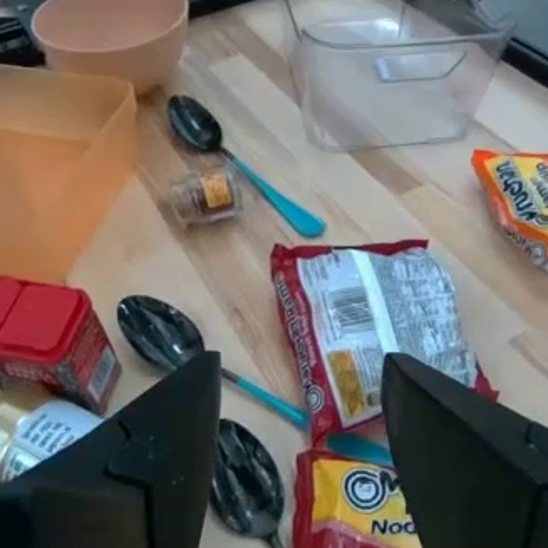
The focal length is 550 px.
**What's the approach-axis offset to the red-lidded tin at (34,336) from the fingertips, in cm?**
around 16.0 centimetres

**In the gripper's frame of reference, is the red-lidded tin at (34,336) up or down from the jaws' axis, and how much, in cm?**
down by 7.1 centimetres

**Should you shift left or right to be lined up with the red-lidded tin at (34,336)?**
left

